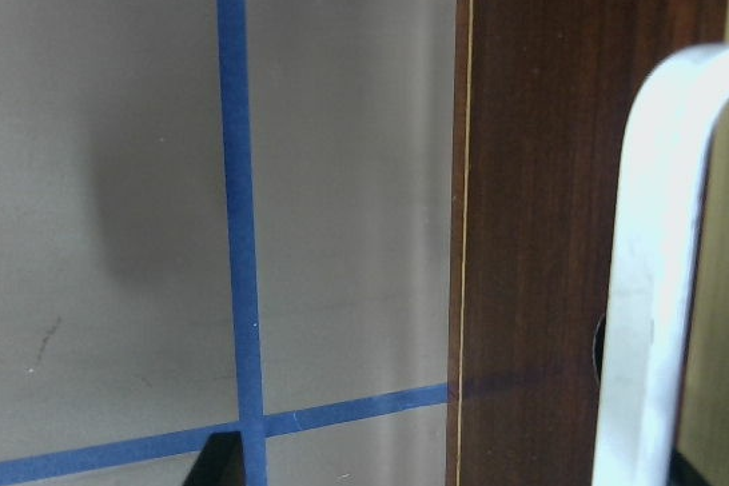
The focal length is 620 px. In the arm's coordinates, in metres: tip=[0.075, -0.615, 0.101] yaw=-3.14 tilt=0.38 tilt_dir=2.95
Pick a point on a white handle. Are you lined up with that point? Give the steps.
White handle: at (680, 103)
Spot straight below the gripper: (319, 316)
Gap right in the image ≈ 0.035 m
Gap up in the image ≈ 0.085 m
Image right, in the arm's axes = (cos(yaw), sin(yaw)) = (cos(-3.14), sin(-3.14)) = (-1.000, -0.002)
Image up, in the arm's axes = (-sin(yaw), cos(yaw)) = (0.002, -1.000)
Move = gap right × image right + gap up × image up = 0.035 × (-1.000, -0.002) + 0.085 × (0.002, -1.000) = (-0.035, -0.085) m
Target = tip + move = (0.075, -0.615) + (-0.035, -0.085) = (0.040, -0.700) m
Distance to move = √((-0.035)² + (-0.085)²) = 0.092 m
Lined up (within 0.02 m)? 0.092 ≥ 0.02, so no
